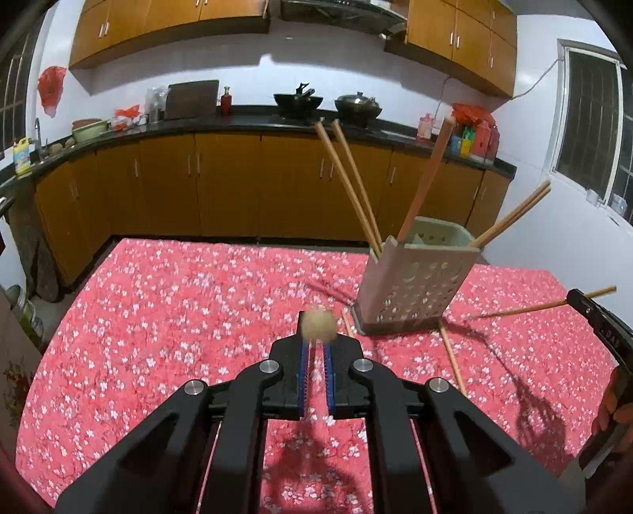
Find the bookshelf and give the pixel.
I don't see the bookshelf anywhere in the frame.
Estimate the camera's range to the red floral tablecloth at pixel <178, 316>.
about 0.28 m
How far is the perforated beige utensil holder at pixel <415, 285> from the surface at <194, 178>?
about 1.37 m
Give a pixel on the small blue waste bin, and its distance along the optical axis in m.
I don't see a small blue waste bin.
